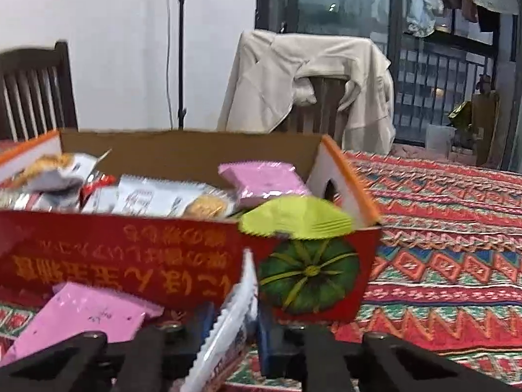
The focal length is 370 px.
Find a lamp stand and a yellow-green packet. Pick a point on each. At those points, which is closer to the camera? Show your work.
Lamp stand: pixel (181, 15), depth ≈ 148.9 cm
Yellow-green packet: pixel (297, 217), depth ≈ 19.2 cm
Comparison: 19.2 < 148.9
Closer: yellow-green packet
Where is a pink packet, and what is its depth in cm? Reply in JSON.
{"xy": [81, 320], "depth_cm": 18.8}
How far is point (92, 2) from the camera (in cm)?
116.6
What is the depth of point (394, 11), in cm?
160.6
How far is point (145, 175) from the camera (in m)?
0.432
